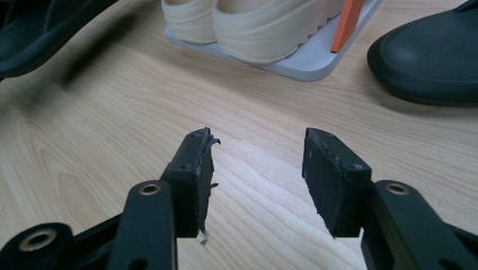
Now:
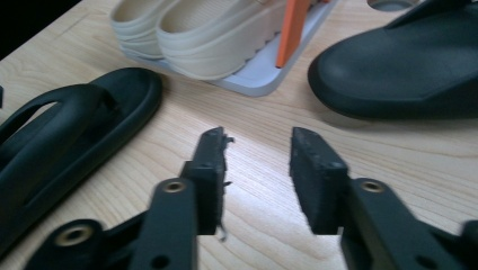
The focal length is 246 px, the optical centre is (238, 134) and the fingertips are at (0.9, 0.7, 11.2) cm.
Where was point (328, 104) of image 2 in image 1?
[390, 88]
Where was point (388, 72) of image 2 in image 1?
[460, 55]
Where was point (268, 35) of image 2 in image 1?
[322, 21]
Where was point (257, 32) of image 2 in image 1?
[313, 16]
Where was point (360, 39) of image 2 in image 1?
[425, 23]
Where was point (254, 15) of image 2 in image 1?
out of view
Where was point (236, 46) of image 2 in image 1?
[292, 29]
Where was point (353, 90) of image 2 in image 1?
[421, 72]
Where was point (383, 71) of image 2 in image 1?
[455, 54]
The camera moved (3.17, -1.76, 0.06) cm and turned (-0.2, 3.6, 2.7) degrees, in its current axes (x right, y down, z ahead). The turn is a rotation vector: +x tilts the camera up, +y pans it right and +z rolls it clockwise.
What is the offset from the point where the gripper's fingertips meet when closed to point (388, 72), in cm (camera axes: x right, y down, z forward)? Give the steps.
In image 1: (460, 55)
Lens distortion: small
Without the rotation = (460, 55) rotated by (0.2, -3.6, -2.7) degrees = (430, 49)
Shift in x = 430 - 388 = 42 px
Pixels from centre = 430 - 238 = 192 px
Depth = (focal length * move right - pixels from centre * move ahead) / shift = (246 * 3.17 - 192 * 0.06) / 42 = (779.82 - 11.52) / 42 = 768.3 / 42 = 18.3 cm
Right of the camera ≈ 11.3 cm
Down from the camera ≈ -4.7 cm
From the fingertips = (right, down, depth) - fingertips = (11.3, -4.7, 18.3) - (0.9, 0.7, 11.2) = (10.4, -5.4, 7.1) cm
Between the fingers? no
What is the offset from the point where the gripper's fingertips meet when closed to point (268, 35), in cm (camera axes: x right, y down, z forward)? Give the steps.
In image 1: (322, 21)
Lens distortion: small
Without the rotation = (322, 21) rotated by (0.2, -3.6, -2.7) degrees = (300, 19)
Shift in x = 300 - 268 = 32 px
Pixels from centre = 300 - 238 = 62 px
Depth = (focal length * move right - pixels from centre * move ahead) / shift = (246 * 3.17 - 62 * 0.06) / 32 = (779.82 - 3.72) / 32 = 776.1 / 32 = 24.3 cm
Right of the camera = (x - centre x) * depth / focal length = (268 - 238) * 24.3 / 246 = 3.0 cm
Down from the camera = (y - centre y) * depth / focal length = (35 - 134) * 24.3 / 246 = -9.8 cm
From the fingertips = (right, down, depth) - fingertips = (3.0, -9.8, 24.3) - (0.9, 0.7, 11.2) = (2.1, -10.5, 13.1) cm
Between the fingers? no
